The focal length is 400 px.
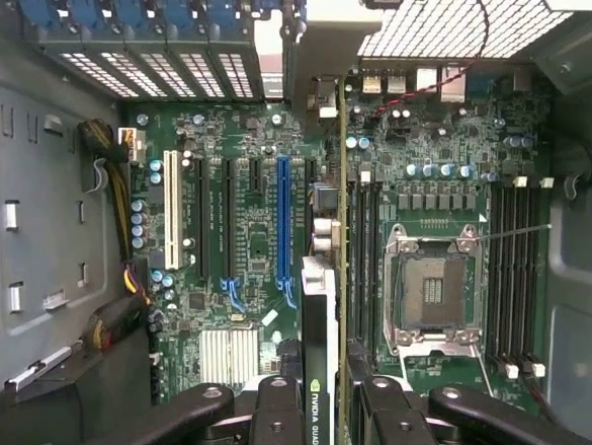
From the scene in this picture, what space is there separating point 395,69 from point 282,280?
0.171 m

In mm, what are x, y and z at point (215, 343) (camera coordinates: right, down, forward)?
(-61, 92, 301)

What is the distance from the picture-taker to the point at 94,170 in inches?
10.06

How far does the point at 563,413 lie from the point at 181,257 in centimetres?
30.9

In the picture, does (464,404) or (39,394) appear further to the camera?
(39,394)

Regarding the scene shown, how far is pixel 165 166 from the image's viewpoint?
11.28 inches

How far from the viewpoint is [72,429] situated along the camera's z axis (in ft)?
0.624

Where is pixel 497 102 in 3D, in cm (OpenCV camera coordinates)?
(15.5, -9.2, 30.4)

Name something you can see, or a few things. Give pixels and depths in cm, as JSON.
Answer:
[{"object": "green motherboard", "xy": [249, 183], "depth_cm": 29.6}, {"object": "empty CPU socket", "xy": [431, 287], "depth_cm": 30.8}, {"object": "gpu", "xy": [319, 327], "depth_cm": 13.1}]

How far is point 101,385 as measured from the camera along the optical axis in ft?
0.709

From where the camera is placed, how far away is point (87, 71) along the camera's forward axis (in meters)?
0.230

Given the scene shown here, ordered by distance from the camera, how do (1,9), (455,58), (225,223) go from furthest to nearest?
1. (225,223)
2. (455,58)
3. (1,9)

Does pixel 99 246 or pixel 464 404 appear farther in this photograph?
pixel 99 246

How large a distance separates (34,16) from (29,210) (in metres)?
0.089

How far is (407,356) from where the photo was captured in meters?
0.297

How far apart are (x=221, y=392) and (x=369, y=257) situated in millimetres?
221

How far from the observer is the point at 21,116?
0.190 meters

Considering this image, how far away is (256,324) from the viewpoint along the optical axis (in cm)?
30.6
